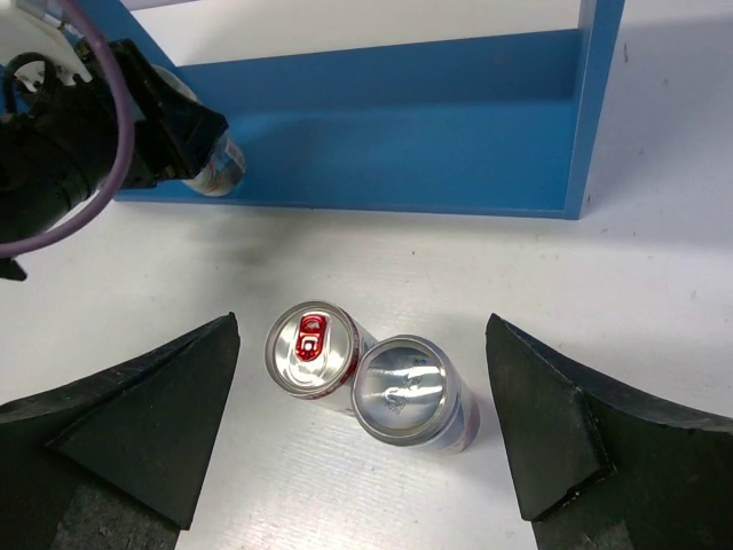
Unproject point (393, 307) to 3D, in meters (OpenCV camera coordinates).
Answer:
(0.014, 0.029, 0.375)

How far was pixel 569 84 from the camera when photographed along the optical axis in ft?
1.303

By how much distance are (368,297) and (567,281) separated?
159 mm

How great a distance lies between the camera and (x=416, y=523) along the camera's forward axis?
30.6 centimetres

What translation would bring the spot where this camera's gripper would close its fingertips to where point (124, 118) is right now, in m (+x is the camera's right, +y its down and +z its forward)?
(-0.143, -0.109, 0.114)

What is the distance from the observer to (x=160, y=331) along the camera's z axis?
0.437m

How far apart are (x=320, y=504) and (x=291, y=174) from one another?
30.0 centimetres

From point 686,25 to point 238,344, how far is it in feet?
1.556

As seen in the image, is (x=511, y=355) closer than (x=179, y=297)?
Yes

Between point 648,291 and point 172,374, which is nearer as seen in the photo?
point 172,374

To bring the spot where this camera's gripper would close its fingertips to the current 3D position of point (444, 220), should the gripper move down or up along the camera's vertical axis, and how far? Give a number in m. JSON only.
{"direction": "up", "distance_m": 0.064}

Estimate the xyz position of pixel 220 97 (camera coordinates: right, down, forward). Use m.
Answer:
(-0.186, -0.209, 0.537)

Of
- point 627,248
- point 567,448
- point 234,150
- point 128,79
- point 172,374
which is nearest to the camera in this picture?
point 567,448

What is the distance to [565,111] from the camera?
1.272 ft

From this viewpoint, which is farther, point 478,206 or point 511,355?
point 478,206

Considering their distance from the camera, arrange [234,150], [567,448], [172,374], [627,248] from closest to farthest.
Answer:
[567,448], [172,374], [627,248], [234,150]

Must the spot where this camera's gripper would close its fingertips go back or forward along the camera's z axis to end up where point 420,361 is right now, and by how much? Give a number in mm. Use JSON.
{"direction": "forward", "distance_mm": 67}

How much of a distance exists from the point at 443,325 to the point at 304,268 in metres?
0.141

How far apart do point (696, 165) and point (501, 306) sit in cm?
18.7

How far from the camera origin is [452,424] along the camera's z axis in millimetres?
222

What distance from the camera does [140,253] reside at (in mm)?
488

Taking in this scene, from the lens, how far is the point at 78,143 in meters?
0.291

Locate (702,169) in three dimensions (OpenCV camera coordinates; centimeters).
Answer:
(25.2, -8.0, 34.3)

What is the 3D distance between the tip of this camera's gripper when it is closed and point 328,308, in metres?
0.092

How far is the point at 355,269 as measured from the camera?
1.310 feet

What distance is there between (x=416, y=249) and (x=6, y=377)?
1.497ft

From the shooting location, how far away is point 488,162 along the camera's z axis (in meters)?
0.391
